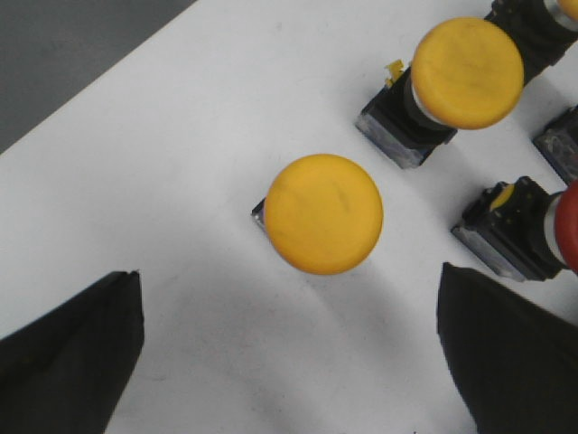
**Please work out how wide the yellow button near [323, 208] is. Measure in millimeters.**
About 38mm.

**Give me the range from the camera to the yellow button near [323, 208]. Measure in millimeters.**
About 138mm.

